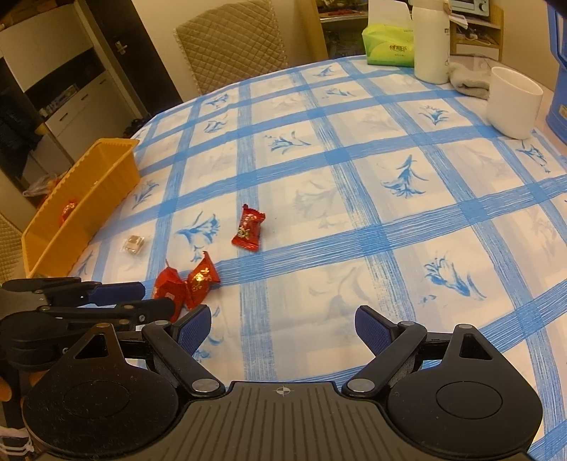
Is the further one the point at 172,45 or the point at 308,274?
the point at 172,45

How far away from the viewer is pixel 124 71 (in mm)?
2189

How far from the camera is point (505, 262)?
0.567 feet

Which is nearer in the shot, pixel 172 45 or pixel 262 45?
pixel 262 45

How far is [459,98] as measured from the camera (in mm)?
317

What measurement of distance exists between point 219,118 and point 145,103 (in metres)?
3.086

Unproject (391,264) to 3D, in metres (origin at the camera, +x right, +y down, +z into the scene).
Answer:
(0.089, 0.016, 0.206)

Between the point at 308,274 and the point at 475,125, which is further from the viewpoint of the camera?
the point at 475,125

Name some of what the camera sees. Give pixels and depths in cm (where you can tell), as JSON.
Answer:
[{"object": "tray", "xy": [89, 192]}, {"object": "small candy", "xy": [202, 278], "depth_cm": 22.2}, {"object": "large red packet", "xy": [170, 289], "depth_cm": 21.5}]

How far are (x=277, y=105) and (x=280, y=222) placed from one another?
0.850ft

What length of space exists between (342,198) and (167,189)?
24.4cm

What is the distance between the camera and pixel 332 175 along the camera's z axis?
27.9cm

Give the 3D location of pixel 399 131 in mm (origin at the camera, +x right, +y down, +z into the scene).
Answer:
(149, -147, 297)

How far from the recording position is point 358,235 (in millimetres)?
230

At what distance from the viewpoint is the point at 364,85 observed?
38.8cm

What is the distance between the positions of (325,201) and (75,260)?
0.380 m

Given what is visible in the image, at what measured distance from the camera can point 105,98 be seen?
6.584 ft

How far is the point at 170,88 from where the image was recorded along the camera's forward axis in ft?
8.196
